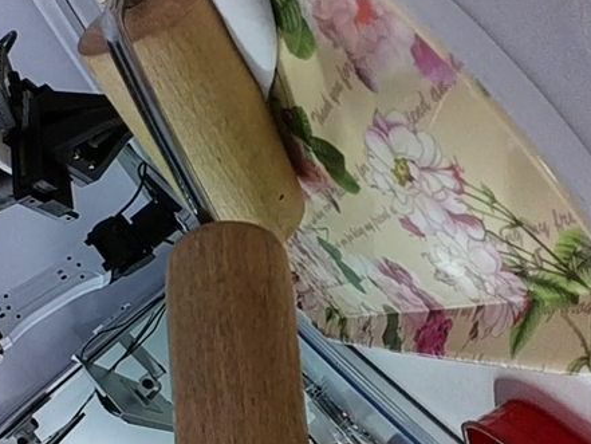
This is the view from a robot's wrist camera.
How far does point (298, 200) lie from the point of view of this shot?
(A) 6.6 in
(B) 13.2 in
A
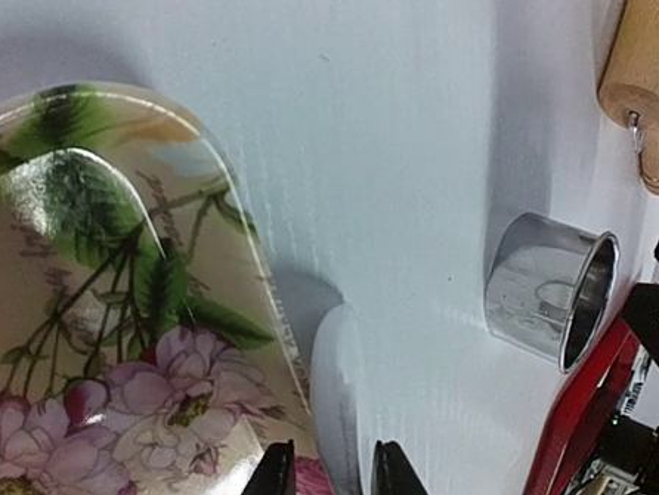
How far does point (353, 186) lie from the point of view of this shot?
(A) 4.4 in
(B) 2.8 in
A
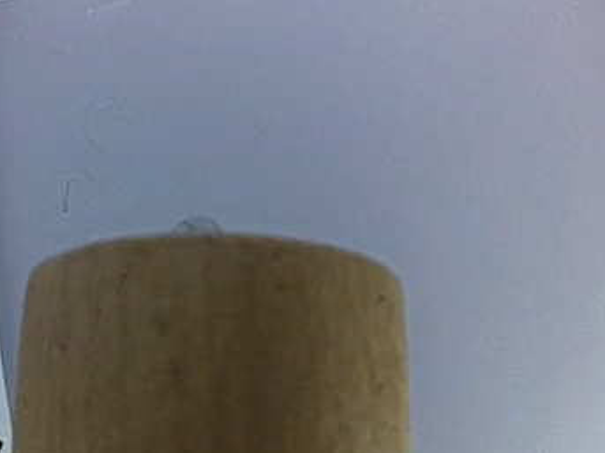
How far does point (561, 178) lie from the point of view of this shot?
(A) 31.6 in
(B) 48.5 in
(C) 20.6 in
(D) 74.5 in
A
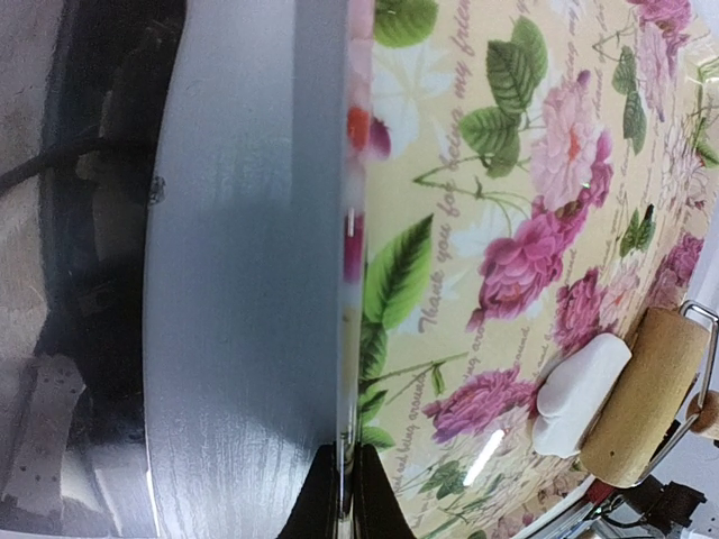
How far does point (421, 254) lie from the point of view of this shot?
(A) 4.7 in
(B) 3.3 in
B
